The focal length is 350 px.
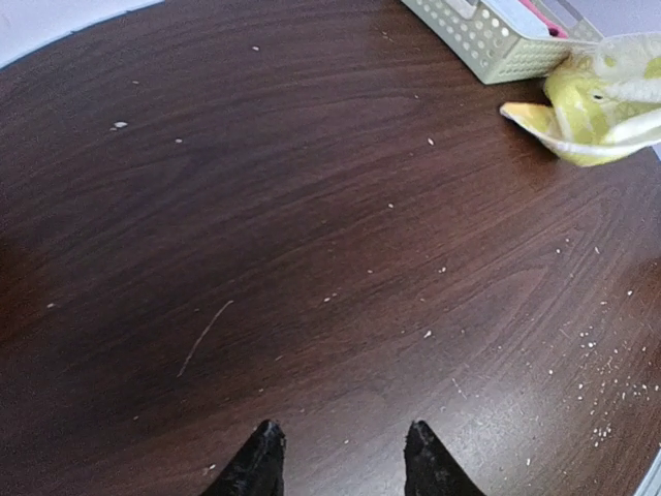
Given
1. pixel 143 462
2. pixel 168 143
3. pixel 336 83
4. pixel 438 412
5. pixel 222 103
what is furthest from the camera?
pixel 336 83

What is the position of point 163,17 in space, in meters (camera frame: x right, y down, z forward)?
(-0.182, -0.249, 0.268)

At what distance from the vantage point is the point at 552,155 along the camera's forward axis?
0.318 metres

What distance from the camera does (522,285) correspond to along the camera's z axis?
0.249 m

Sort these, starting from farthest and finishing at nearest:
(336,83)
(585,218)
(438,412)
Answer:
(585,218)
(336,83)
(438,412)

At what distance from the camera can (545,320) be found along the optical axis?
244 millimetres

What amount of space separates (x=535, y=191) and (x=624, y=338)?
0.581 ft

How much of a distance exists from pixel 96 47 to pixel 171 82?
116 millimetres

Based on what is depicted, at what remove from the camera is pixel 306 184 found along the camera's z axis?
0.235 meters

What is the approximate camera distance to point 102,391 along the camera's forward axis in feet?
0.527

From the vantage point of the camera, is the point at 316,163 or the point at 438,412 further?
the point at 316,163

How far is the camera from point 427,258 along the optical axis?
0.776 feet

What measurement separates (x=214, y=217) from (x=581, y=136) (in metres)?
0.358

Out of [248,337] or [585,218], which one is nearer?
[248,337]

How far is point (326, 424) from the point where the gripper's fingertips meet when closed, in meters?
0.102

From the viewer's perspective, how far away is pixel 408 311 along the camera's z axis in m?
0.220

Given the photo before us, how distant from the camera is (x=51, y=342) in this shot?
16.0 cm

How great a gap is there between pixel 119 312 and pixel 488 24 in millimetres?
400

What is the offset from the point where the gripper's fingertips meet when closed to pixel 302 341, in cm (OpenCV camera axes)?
(-2.3, -0.4, 10.6)

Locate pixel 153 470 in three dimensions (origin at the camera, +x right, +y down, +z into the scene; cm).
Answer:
(-10.6, 12.1, 15.3)

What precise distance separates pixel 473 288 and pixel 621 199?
29.0 cm

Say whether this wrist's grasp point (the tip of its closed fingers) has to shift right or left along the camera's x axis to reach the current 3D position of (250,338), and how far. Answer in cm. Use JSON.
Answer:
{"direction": "left", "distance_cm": 5.3}

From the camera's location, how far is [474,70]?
0.326 m

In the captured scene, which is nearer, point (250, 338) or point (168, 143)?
point (250, 338)

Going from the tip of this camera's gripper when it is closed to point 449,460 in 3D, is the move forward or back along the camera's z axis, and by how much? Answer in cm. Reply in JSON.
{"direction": "back", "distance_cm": 2.5}

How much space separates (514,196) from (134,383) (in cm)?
32.2

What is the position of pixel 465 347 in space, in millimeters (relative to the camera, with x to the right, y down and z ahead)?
(85, 61, 221)
